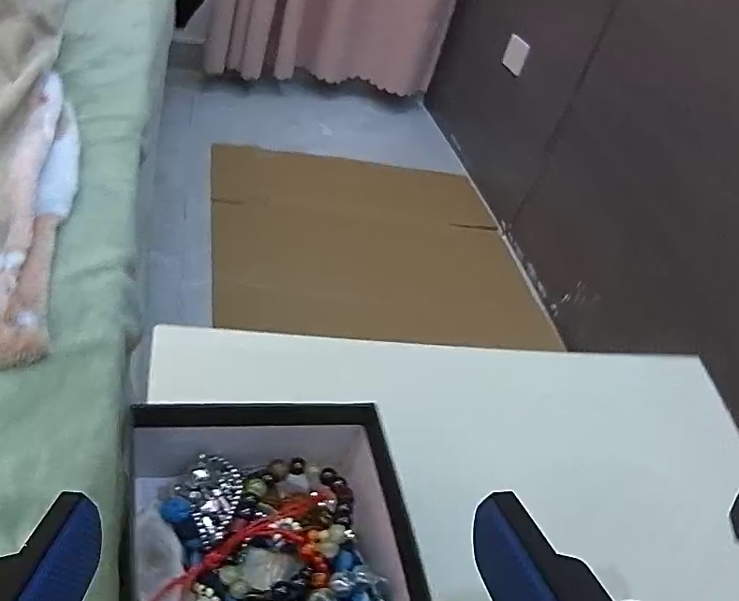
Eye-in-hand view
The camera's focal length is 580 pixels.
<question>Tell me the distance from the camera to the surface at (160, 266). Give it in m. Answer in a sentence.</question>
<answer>In camera coordinates, the surface at (160, 266) has a depth of 0.974 metres.</answer>
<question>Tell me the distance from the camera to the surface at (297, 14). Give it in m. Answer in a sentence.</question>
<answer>In camera coordinates, the surface at (297, 14) has a depth of 1.440 metres.</answer>
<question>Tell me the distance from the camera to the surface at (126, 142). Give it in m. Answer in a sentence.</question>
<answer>In camera coordinates, the surface at (126, 142) has a depth of 0.469 metres.</answer>
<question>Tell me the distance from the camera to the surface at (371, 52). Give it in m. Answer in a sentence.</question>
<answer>In camera coordinates, the surface at (371, 52) has a depth of 1.617 metres.</answer>
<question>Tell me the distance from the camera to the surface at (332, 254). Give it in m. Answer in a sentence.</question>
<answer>In camera coordinates, the surface at (332, 254) has a depth of 1.129 metres.</answer>
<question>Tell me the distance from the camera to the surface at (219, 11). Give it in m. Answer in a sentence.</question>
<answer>In camera coordinates, the surface at (219, 11) has a depth of 1.371 metres.</answer>
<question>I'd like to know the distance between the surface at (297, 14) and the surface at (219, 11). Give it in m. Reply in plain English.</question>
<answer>Straight-line distance, the surface at (297, 14) to the surface at (219, 11): 0.211 metres.</answer>
